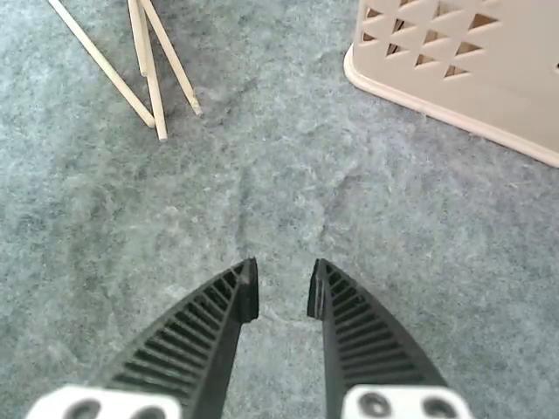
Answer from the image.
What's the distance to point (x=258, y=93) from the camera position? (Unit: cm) That's 24.1 centimeters.
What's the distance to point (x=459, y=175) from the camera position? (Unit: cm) That's 21.5 centimeters.
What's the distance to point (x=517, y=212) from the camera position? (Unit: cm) That's 20.6 centimeters.
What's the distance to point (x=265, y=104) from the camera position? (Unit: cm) That's 23.8 centimeters.
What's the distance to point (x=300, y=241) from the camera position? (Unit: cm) That's 20.5 centimeters.
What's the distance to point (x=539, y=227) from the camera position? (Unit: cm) That's 20.3 centimeters.
